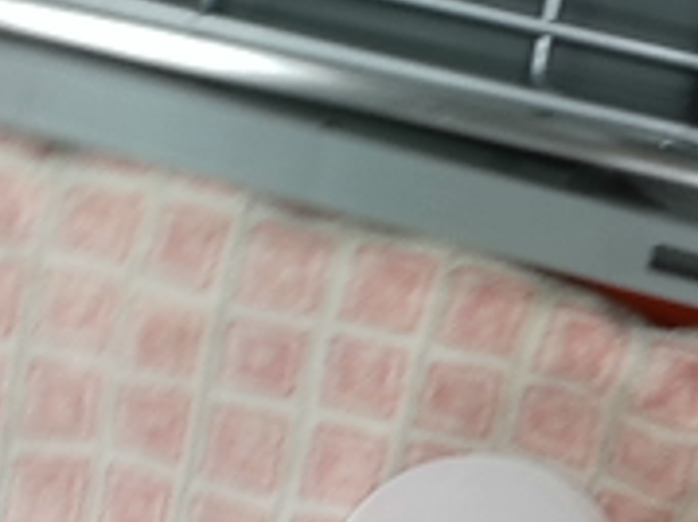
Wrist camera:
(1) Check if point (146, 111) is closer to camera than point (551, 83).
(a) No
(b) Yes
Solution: b
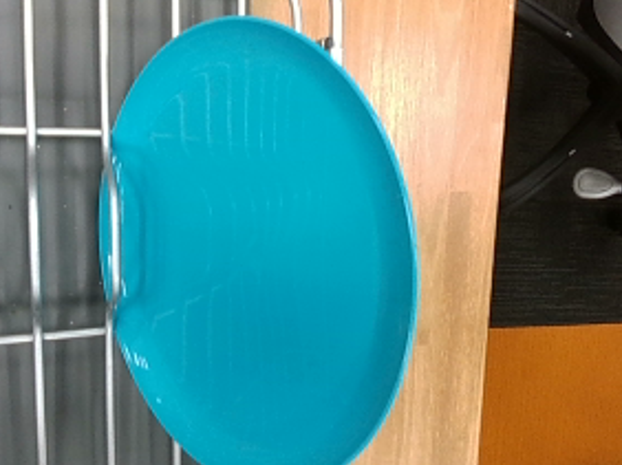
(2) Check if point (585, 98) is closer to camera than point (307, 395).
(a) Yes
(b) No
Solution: b
